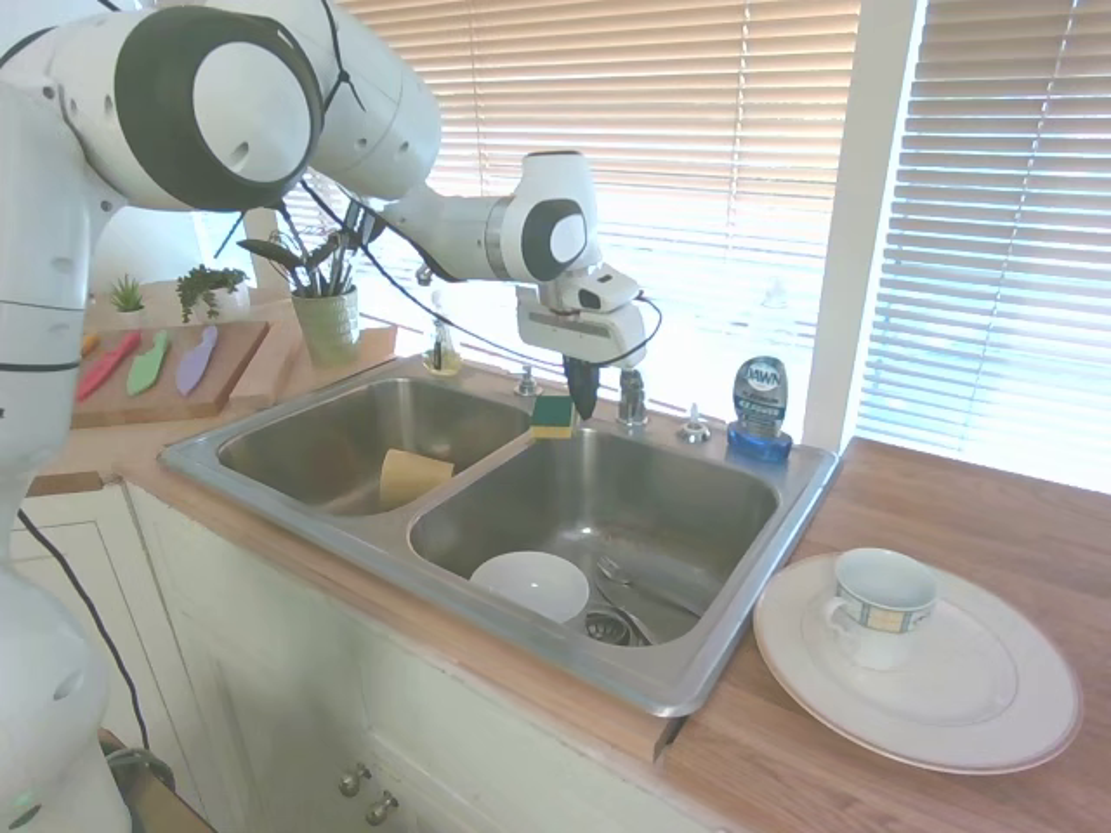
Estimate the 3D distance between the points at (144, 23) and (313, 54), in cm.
12.7
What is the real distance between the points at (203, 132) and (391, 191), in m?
0.217
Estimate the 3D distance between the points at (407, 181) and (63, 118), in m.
0.233
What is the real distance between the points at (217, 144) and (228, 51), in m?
0.046
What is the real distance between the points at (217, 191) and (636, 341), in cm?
52.4
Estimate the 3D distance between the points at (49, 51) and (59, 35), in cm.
1.0
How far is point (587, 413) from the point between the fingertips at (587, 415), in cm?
1.4
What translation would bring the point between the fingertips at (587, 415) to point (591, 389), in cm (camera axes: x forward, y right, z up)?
-3.3, 0.3, 3.4
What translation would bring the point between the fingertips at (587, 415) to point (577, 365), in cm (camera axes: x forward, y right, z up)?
-4.9, -1.6, 6.6
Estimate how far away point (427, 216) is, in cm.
72.1
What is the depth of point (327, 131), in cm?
47.7
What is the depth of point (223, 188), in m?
0.365
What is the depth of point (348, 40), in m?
0.459
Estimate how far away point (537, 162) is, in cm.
74.2
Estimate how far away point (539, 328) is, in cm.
90.1
